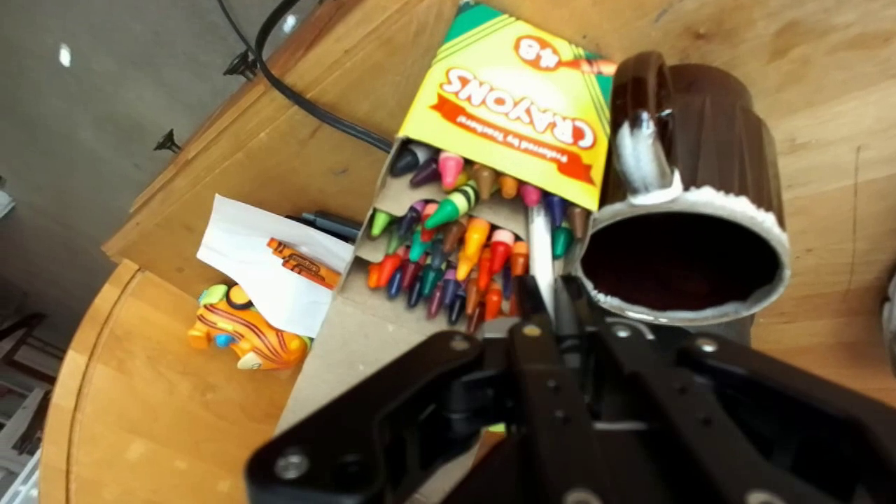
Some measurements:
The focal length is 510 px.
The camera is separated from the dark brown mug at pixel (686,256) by 21.9 cm.
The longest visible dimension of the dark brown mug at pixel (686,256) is 10.4 cm.
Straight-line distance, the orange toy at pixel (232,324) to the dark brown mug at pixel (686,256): 44.8 cm.
